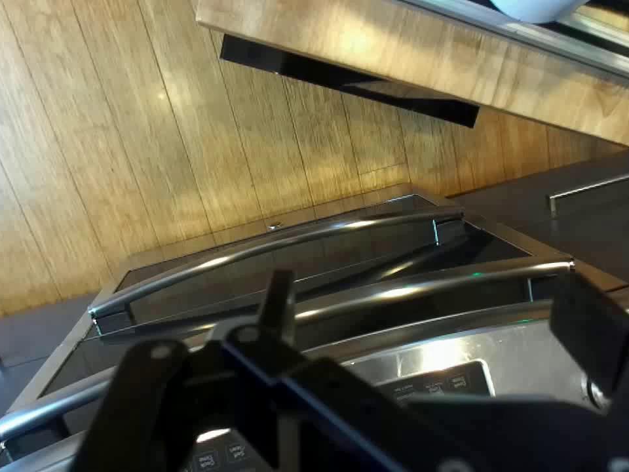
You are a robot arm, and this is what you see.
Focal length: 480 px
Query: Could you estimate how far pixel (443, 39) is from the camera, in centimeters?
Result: Around 48.4 cm.
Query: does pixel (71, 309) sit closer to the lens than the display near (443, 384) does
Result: No.
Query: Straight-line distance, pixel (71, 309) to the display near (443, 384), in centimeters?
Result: Around 99.0 cm.
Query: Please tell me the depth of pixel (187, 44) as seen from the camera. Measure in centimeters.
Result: Around 112.1 cm.
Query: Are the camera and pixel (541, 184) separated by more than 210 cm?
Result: No.
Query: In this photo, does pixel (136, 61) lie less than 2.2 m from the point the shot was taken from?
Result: Yes.
